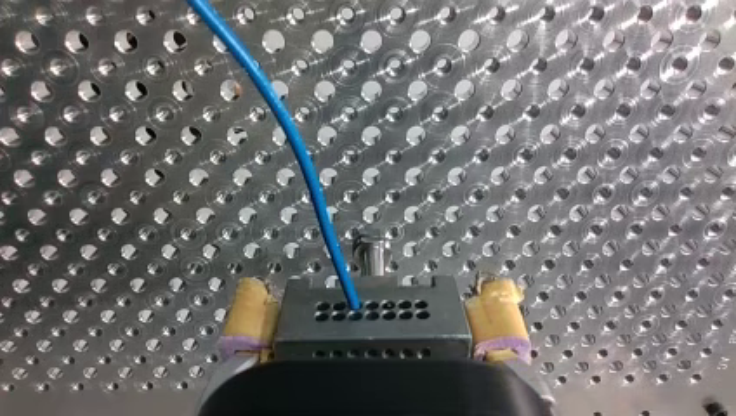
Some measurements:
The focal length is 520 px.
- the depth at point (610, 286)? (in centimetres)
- 27.8 centimetres
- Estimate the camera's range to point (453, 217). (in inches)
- 10.2 inches
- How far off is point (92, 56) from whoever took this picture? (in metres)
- 0.217 metres
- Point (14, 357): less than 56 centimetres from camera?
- yep
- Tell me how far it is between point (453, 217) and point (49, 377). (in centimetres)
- 24.7 centimetres
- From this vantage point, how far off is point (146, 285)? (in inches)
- 10.7 inches
